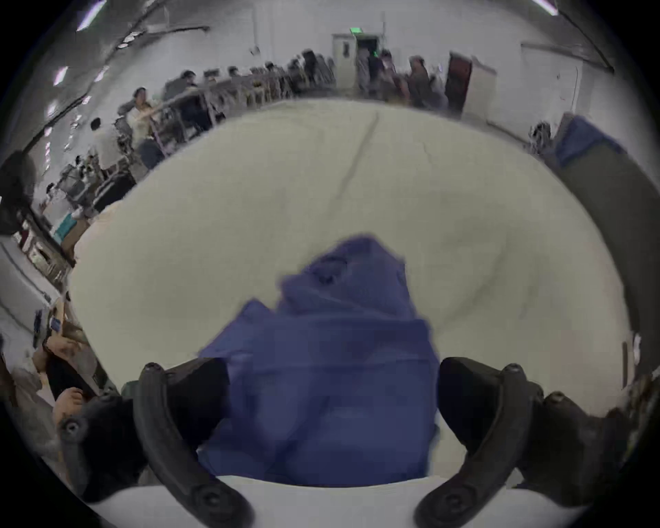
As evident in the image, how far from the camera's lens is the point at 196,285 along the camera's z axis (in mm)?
204

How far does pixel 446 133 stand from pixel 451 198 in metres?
0.527

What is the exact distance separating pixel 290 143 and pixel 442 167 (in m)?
0.374

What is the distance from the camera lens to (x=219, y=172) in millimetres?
367

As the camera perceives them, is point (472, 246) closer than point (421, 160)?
Yes

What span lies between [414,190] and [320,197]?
16.4 cm

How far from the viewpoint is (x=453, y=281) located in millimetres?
201

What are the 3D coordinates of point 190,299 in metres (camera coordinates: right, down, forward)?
(-0.166, 0.042, 0.193)

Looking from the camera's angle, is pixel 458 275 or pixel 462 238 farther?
pixel 462 238

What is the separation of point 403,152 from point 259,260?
0.413 meters

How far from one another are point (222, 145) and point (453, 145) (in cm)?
73.9

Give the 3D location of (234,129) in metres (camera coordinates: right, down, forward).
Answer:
(-0.369, -0.525, 0.583)

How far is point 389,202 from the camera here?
283 mm

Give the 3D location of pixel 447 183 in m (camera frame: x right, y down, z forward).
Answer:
(0.236, -0.164, 0.327)

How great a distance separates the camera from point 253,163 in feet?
1.237

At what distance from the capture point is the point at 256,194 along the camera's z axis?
0.303 meters

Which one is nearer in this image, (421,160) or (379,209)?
(379,209)

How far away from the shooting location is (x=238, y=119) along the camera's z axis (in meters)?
0.690

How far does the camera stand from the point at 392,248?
0.759ft

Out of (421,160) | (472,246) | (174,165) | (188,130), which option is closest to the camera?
(472,246)

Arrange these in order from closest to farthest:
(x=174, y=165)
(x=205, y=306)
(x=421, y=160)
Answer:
(x=205, y=306) → (x=421, y=160) → (x=174, y=165)

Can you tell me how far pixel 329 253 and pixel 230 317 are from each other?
128mm

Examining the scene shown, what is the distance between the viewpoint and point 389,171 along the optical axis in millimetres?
343
